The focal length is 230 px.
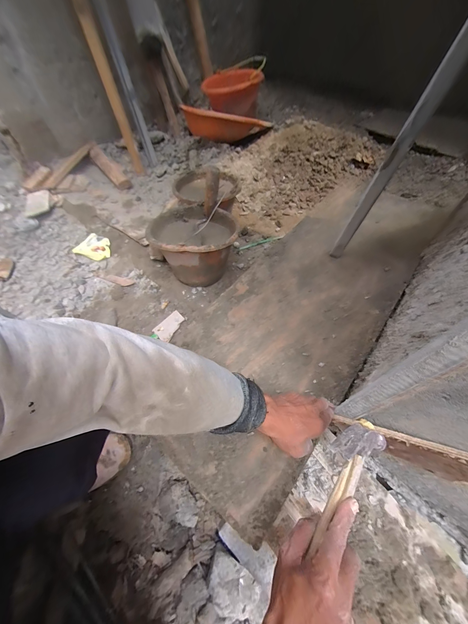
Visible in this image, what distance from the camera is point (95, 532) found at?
1.508 ft

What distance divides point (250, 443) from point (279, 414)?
0.12 meters

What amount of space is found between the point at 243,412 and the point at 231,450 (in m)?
0.16

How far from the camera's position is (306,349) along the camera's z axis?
516 mm

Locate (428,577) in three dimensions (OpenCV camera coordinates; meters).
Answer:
(0.317, 0.432, 0.372)

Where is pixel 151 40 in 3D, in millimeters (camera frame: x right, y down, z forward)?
(-294, -969, 816)

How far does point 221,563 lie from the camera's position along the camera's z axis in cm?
41.9

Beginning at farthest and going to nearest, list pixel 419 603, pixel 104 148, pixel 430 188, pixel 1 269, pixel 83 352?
pixel 104 148, pixel 430 188, pixel 1 269, pixel 419 603, pixel 83 352

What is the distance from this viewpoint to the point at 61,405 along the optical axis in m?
0.19

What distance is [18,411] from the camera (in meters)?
0.17

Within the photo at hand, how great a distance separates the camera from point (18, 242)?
919 millimetres

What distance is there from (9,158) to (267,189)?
4.016 ft

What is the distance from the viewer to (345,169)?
1.05 m

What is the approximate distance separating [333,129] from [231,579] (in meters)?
1.63

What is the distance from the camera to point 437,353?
0.21 meters

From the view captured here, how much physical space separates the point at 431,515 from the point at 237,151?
1.32 meters

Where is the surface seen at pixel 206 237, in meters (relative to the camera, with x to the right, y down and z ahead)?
(-0.080, -0.218, 0.673)

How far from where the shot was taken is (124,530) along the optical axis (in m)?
0.46

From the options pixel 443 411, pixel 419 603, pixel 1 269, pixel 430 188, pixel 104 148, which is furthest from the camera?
pixel 104 148

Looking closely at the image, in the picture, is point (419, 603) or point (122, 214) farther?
point (122, 214)

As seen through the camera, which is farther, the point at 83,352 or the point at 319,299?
the point at 319,299

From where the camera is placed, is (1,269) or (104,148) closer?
(1,269)

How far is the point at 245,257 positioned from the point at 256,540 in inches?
28.29
